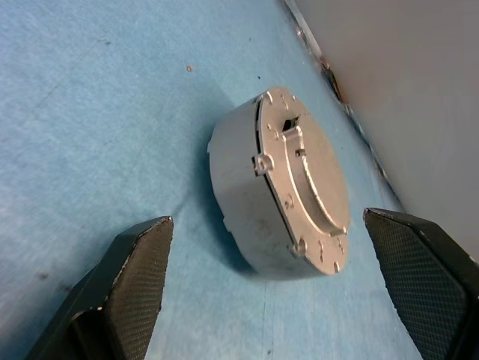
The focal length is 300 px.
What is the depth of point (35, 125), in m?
0.090
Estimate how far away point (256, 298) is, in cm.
14.9
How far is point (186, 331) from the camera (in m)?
0.109
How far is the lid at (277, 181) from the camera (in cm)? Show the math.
Physical span ≈ 8.4 cm
Opposite edges: (249, 100), (310, 276)
Span in pixels = √((310 - 249)² + (276 - 100)²) = 186 px
Depth = focal length × physical span / span in pixels = 300 × 8.4 / 186 = 13.5 cm
